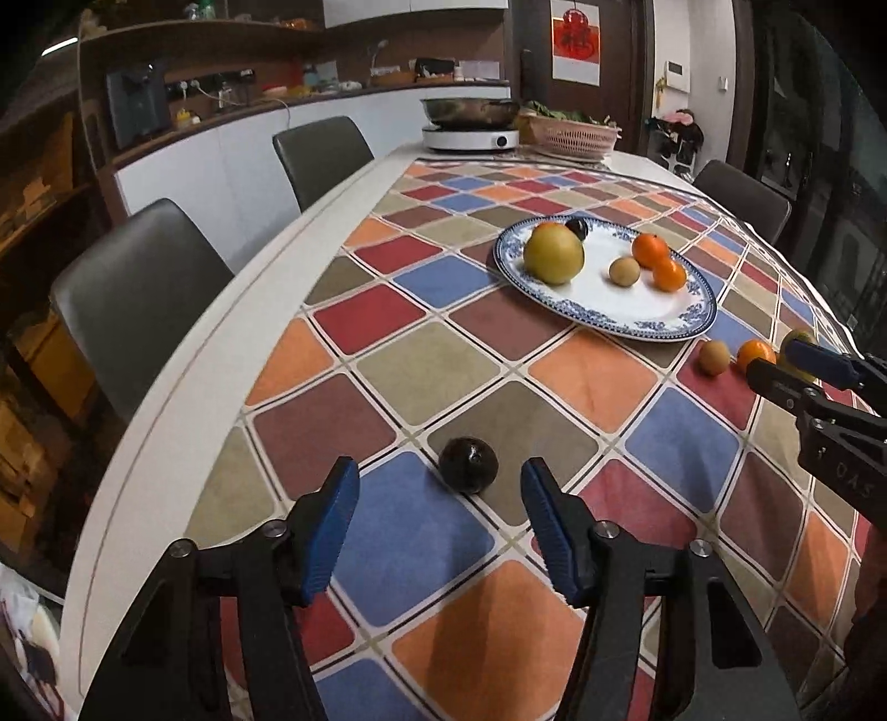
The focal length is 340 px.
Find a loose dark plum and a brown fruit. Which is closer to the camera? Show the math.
Loose dark plum: at (469, 465), depth ≈ 14.5 cm
Brown fruit: at (714, 357), depth ≈ 18.1 cm
Comparison: 14.5 < 18.1
Answer: loose dark plum
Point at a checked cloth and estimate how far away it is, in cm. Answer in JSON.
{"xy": [422, 360], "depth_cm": 21.8}
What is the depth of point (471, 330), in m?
0.236
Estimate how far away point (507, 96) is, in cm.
136.6
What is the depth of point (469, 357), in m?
0.218
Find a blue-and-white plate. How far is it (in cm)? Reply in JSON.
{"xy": [638, 326], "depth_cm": 21.4}
